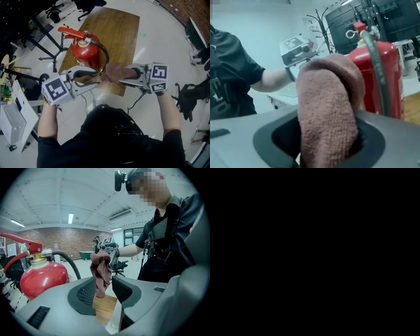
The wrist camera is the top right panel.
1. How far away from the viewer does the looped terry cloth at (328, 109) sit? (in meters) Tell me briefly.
Looks like 0.08 meters.
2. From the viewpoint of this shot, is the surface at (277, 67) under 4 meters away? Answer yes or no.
Yes.
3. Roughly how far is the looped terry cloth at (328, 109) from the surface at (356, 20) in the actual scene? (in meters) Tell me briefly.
1.23 meters
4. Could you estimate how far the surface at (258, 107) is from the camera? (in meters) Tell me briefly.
1.85 meters from the camera.
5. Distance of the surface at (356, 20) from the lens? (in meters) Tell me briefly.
Roughly 0.92 meters.
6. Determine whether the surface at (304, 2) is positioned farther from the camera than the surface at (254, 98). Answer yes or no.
Yes.
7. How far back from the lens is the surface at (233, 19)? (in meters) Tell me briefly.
1.30 meters.
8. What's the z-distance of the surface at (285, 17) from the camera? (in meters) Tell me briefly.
Roughly 1.97 meters from the viewpoint.
